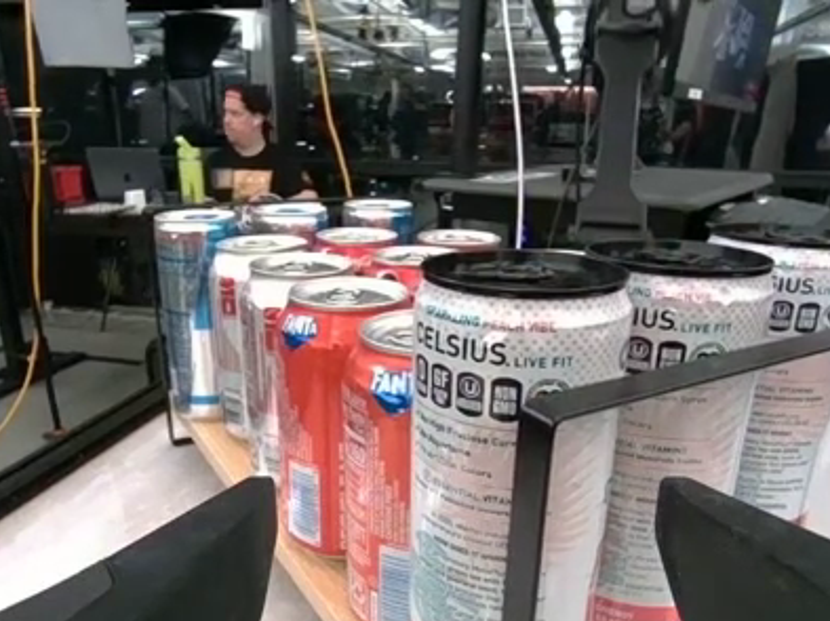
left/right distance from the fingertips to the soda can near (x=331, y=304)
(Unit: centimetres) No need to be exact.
4 centimetres left.
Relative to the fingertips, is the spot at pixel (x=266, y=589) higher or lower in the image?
Lower.
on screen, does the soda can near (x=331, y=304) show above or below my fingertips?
Above.
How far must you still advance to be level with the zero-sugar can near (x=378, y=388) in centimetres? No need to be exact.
12 centimetres.
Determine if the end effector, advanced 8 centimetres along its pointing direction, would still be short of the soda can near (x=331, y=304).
Yes.
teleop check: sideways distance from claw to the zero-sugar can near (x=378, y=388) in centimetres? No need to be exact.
2 centimetres left.
